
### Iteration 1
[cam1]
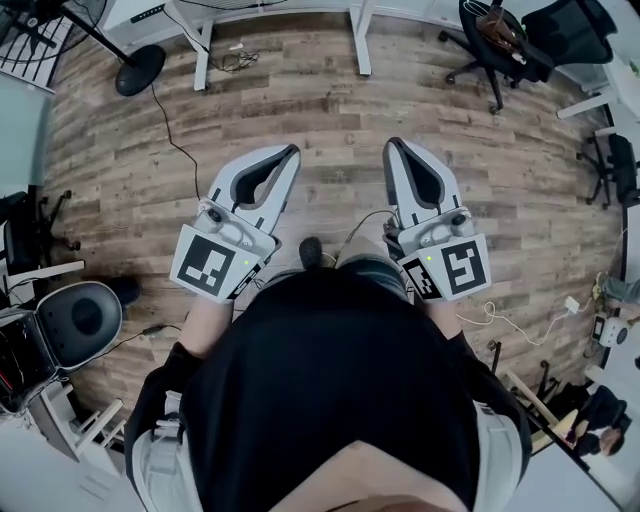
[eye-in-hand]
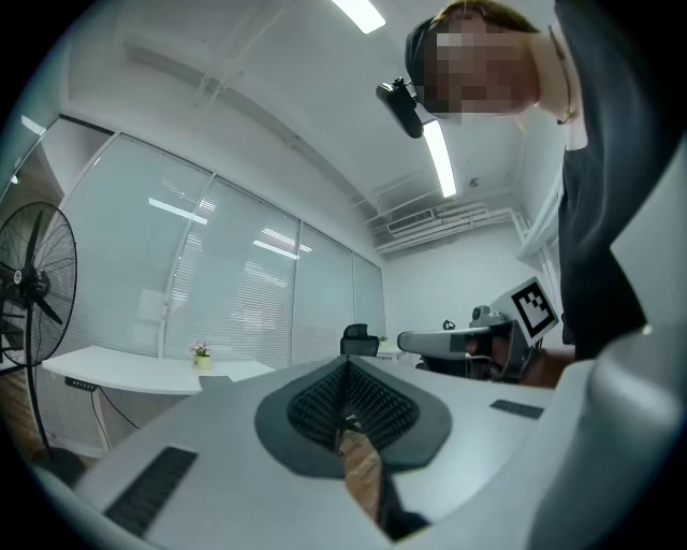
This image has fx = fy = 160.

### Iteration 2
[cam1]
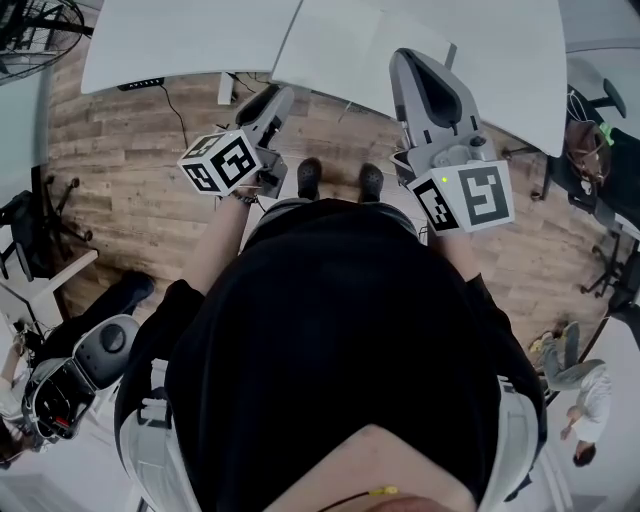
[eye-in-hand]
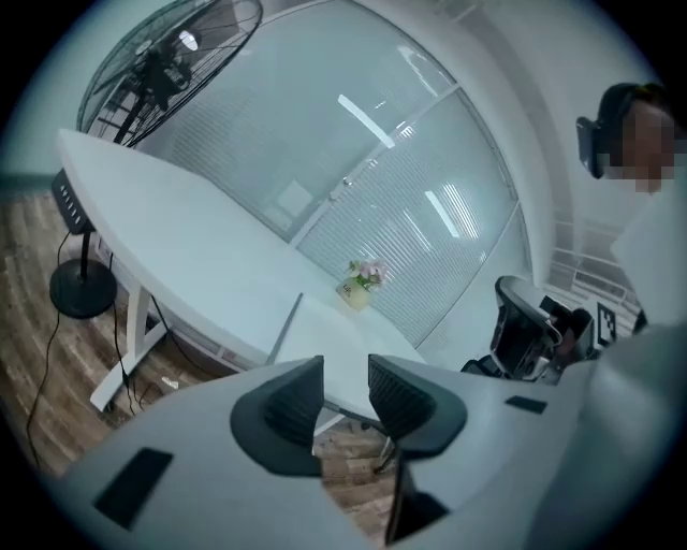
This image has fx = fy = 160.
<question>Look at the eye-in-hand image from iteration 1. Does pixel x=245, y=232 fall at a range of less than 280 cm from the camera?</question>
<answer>Yes</answer>
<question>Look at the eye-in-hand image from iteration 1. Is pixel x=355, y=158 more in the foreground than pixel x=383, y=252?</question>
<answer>Yes</answer>
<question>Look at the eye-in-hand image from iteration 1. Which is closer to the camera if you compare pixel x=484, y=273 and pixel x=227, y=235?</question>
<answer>Pixel x=227, y=235 is in front.</answer>
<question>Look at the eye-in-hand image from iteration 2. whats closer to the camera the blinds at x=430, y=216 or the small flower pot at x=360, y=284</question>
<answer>The small flower pot sits closer.</answer>
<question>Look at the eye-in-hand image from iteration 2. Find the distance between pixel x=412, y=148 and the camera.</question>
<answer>About 68 cm from the camera.</answer>
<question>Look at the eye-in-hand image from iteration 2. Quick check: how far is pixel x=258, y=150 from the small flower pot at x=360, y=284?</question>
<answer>That's roughly 71 cm.</answer>
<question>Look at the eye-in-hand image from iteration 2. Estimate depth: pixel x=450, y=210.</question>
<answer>Close to 84 cm.</answer>
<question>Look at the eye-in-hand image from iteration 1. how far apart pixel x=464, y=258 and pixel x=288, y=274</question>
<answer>Estimated: 313 cm.</answer>
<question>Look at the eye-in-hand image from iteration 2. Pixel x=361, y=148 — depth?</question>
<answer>It's 63 cm away.</answer>
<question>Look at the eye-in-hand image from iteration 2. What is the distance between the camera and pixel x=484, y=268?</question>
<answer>Its depth is about 103 cm.</answer>
